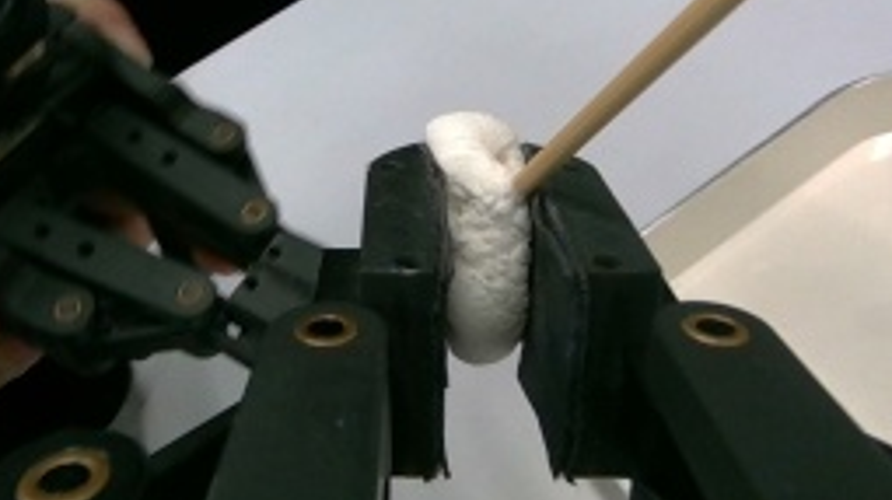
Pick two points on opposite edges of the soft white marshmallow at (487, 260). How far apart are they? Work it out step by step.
True span: about 3.3 cm
Endpoints: (472, 114), (497, 358)
Span in pixels = sqrt((497 - 472)^2 + (358 - 114)^2) = 245 px
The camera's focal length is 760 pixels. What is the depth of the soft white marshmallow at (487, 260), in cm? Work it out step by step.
Distance = focal length * true span / span in pixels = 760 * 3.3 / 245 = 10.2 cm
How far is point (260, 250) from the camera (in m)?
0.164
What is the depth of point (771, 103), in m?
0.260
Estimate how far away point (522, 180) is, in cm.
9.4
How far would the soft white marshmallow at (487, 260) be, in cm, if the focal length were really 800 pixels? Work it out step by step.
Distance = focal length * true span / span in pixels = 800 * 3.3 / 245 = 10.8 cm
